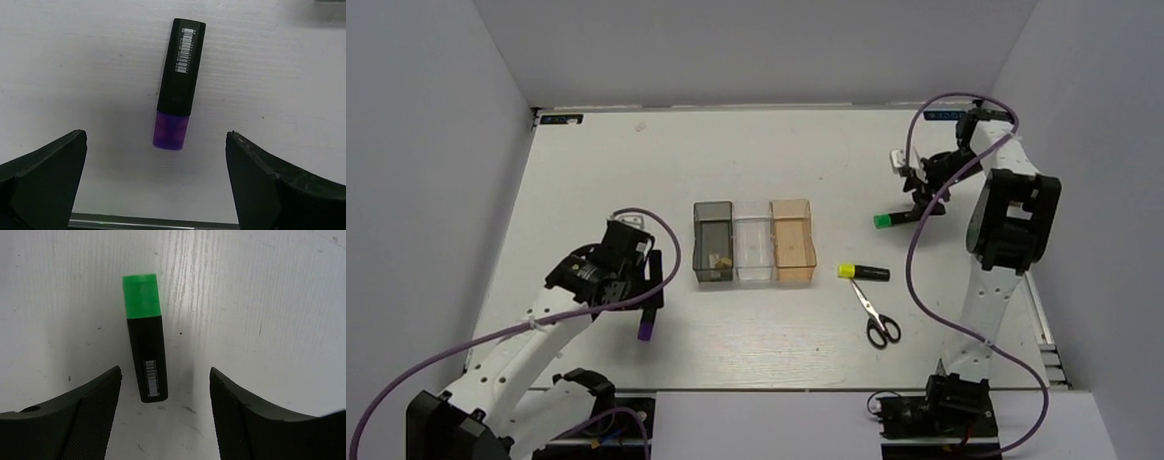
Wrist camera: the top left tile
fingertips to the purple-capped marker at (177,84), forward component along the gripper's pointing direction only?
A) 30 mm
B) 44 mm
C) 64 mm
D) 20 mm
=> C
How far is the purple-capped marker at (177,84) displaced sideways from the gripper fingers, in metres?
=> 0.015 m to the right
